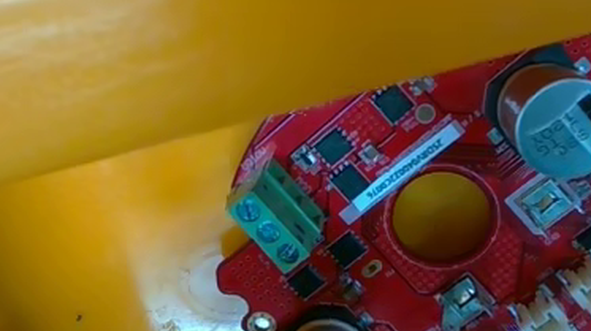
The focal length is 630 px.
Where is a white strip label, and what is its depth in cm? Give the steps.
Location: (430, 148)
Endpoints: (343, 218), (457, 125)
Apparent size = √((457 − 343)² + (218 − 125)²) = 147 px
Real size ≈ 2.8 cm
Depth = focal length × real size / apparent size = 630 × 2.8 / 147 = 12.0 cm
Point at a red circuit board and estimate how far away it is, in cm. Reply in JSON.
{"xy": [403, 309], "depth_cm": 12.2}
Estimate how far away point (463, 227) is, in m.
0.12
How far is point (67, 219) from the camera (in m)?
0.12
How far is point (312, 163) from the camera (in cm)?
11.6
